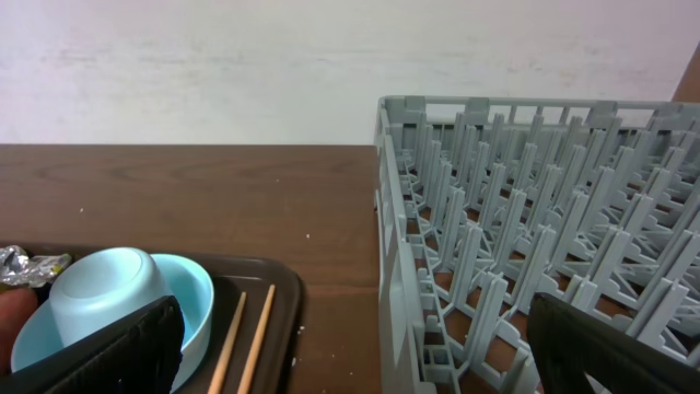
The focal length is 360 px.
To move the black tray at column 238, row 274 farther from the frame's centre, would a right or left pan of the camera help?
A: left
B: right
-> B
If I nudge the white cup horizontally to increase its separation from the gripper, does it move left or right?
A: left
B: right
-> A
